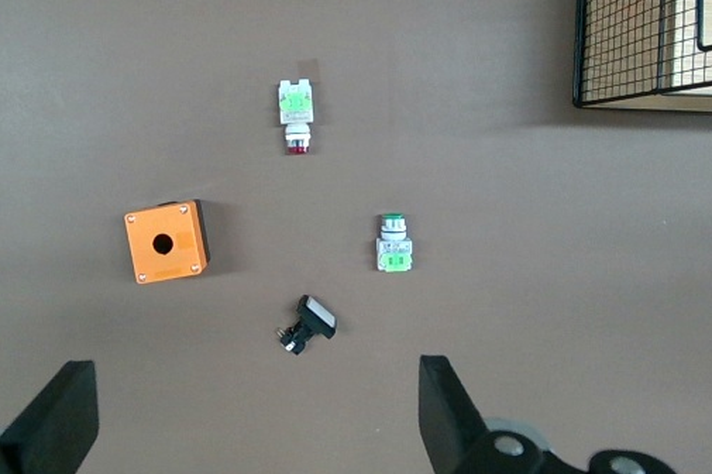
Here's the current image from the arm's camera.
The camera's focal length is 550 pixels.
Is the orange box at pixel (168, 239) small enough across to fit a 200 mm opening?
yes

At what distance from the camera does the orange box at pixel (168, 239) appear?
The camera is 0.59 m from the orange box at pixel (168, 239).

